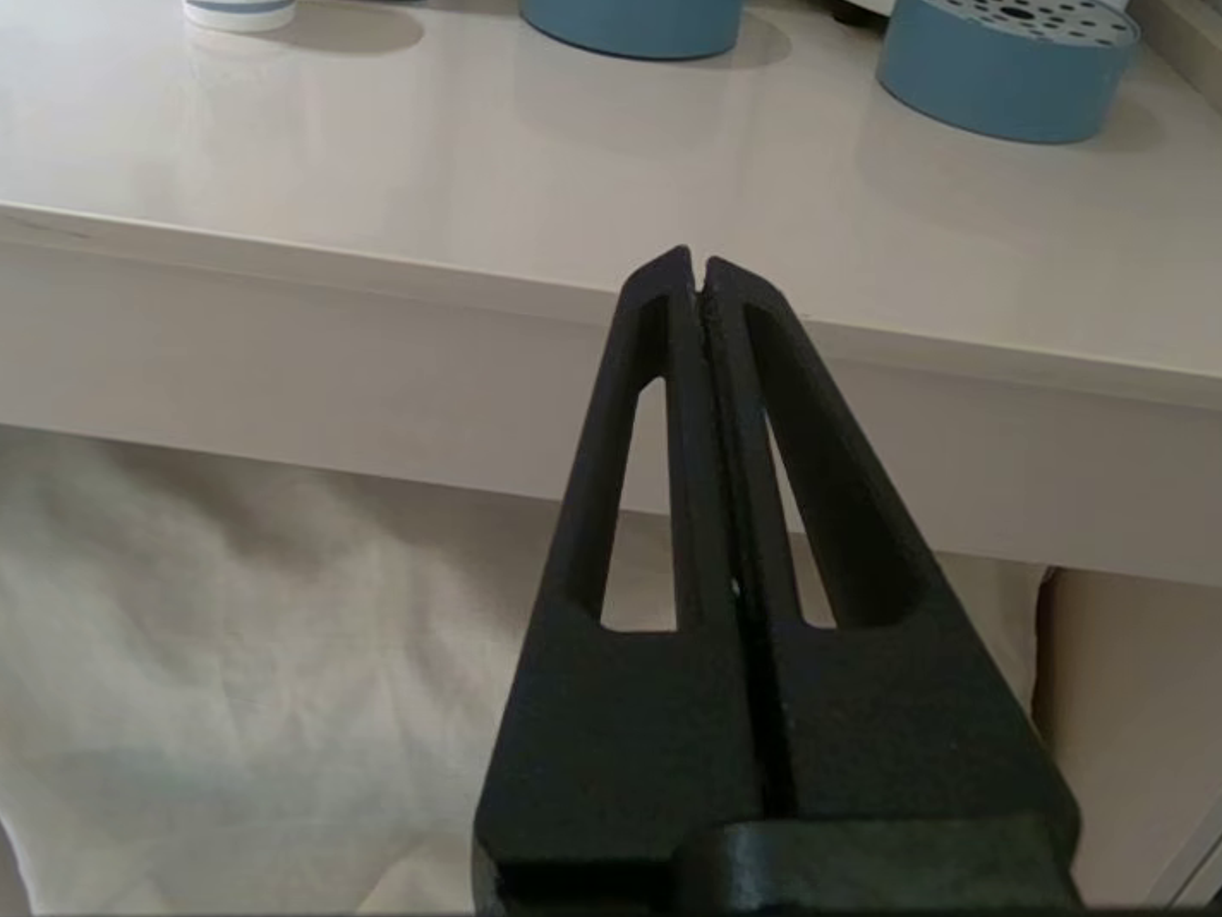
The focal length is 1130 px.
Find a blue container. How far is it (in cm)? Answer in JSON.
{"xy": [1008, 48], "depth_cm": 52.1}
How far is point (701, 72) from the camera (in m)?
0.565
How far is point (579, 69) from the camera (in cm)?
54.9
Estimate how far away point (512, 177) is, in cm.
44.2
